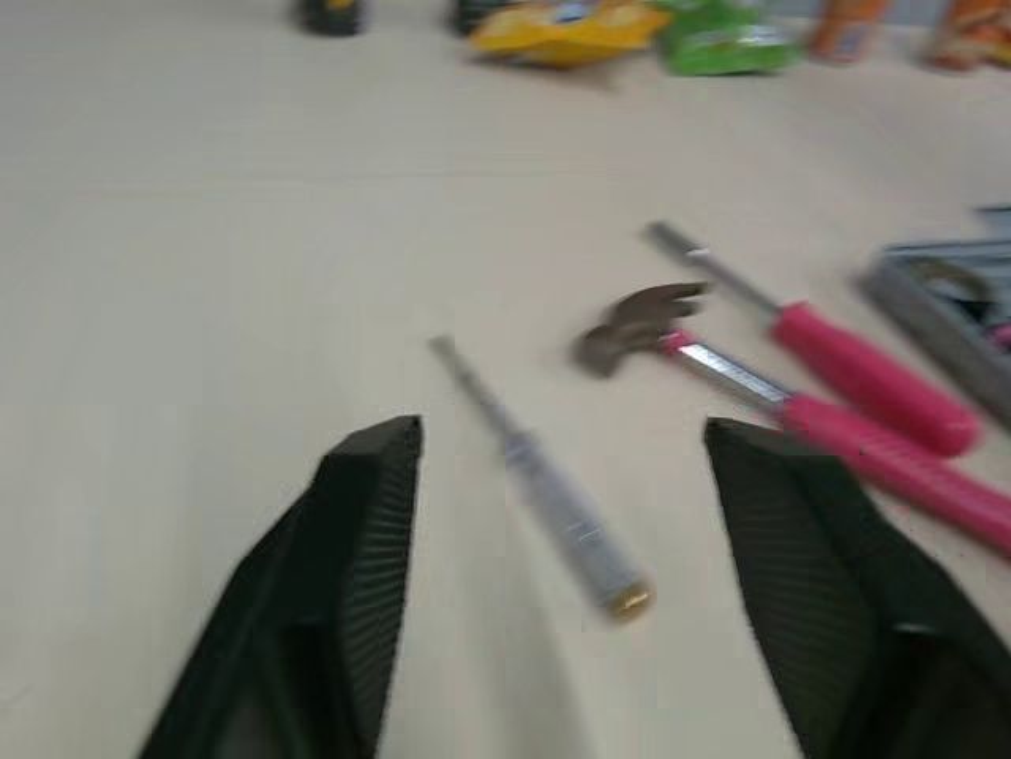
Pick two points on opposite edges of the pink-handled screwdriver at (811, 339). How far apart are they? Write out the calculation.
Actual size: about 17.2 cm
Opposite edges: (648, 229), (970, 447)
Size in pixels = sqrt((970 - 648)^2 + (447 - 229)^2) = 389 px
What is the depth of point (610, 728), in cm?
14.5
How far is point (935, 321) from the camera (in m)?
0.274
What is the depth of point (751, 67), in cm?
54.7
